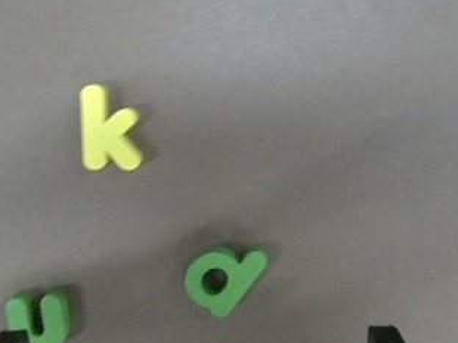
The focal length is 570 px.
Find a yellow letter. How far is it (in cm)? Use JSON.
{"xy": [105, 141], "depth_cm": 22.3}
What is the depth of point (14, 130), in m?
0.230
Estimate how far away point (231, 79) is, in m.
0.227
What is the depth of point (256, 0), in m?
0.223
